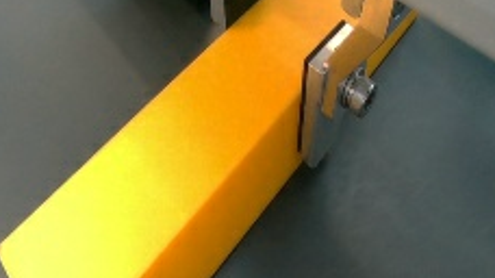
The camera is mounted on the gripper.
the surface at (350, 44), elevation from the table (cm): 5.2
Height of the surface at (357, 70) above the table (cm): 4.8
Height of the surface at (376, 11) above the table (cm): 6.0
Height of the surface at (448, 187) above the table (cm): 0.0
